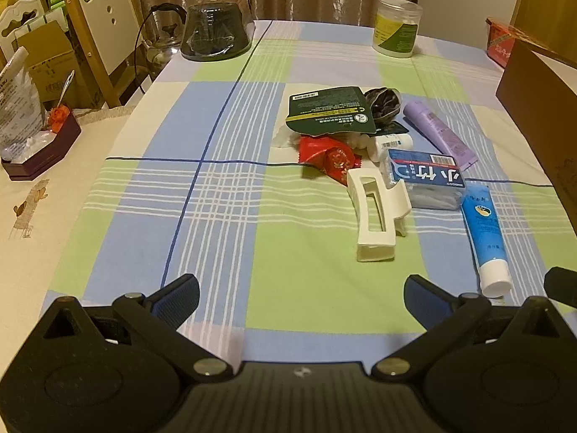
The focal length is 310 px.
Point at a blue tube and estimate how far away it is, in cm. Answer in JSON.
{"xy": [479, 212], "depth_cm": 27.3}
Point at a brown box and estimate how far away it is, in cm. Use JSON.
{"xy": [556, 114], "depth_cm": 30.5}
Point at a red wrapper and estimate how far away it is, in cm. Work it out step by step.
Pixel: (330, 155)
Edge pixels: (320, 170), (336, 140)
Span in pixels = sqrt((336 - 320)^2 + (170 - 140)^2) = 34 px
Physical span ≈ 3.5 cm
Distance from the camera = focal length * physical span / span in pixels = 310 * 3.5 / 34 = 31.9 cm
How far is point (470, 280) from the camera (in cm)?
24.0
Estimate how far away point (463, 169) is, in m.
0.330
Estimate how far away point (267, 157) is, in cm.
32.9
